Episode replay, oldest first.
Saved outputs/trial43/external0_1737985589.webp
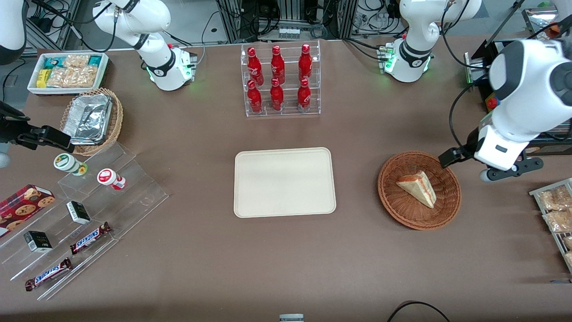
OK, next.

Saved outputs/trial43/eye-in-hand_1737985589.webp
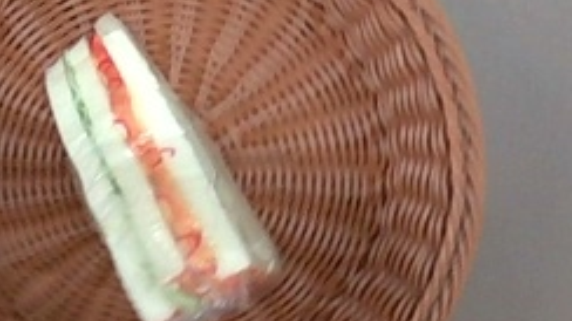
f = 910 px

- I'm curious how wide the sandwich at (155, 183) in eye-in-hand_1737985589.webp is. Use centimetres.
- 5.6 cm
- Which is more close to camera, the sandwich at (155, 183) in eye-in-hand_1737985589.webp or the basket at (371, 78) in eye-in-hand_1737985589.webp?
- the sandwich
